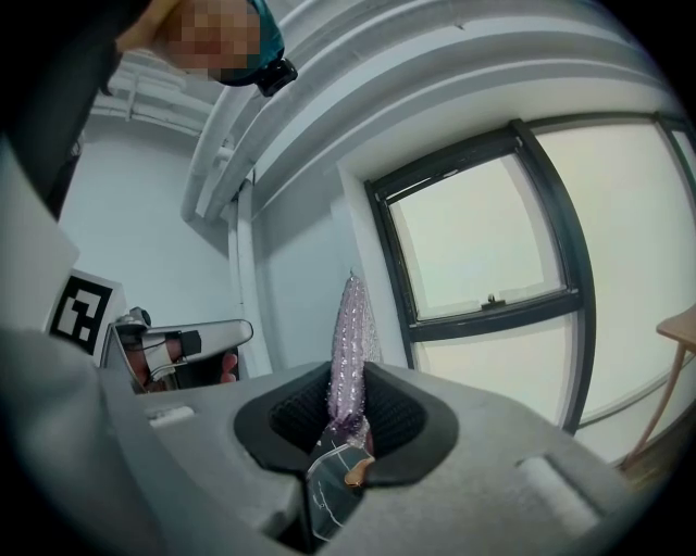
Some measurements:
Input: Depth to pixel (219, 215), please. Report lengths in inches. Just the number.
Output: 41
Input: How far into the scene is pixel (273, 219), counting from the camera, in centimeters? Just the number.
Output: 102
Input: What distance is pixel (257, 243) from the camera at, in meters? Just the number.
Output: 1.15
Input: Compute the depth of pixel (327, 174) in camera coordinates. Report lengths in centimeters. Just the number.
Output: 72
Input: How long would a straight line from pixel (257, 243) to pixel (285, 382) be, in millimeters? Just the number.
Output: 1314
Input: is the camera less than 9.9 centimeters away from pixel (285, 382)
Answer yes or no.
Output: yes
